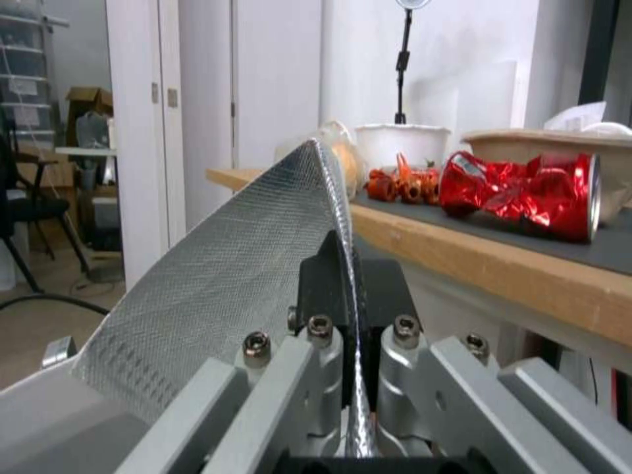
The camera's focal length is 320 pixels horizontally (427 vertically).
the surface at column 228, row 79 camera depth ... 118.9 cm.
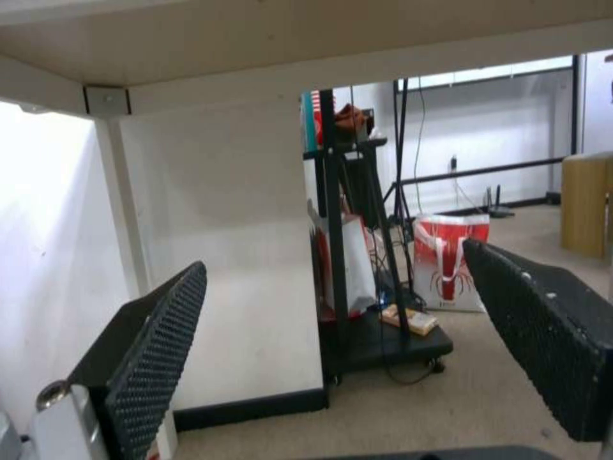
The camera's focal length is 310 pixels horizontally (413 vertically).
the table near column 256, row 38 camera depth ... 50.4 cm.
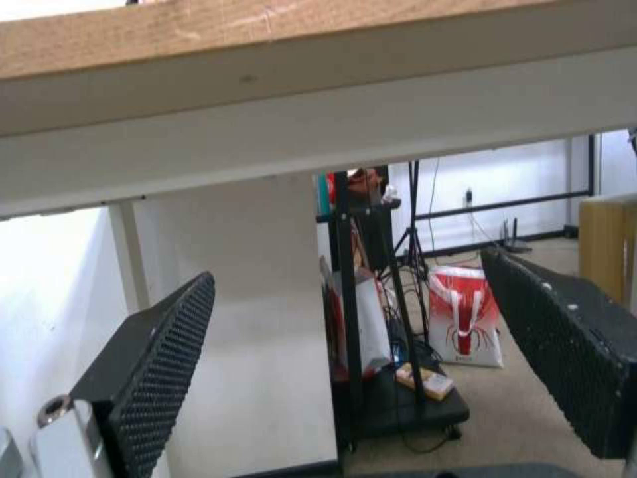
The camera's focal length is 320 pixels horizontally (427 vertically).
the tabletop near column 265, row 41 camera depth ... 16.3 cm.
